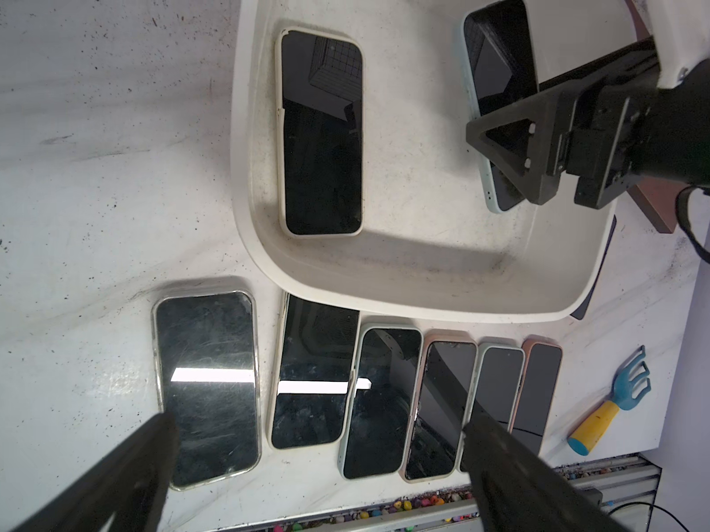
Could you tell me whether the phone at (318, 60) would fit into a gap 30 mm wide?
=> no
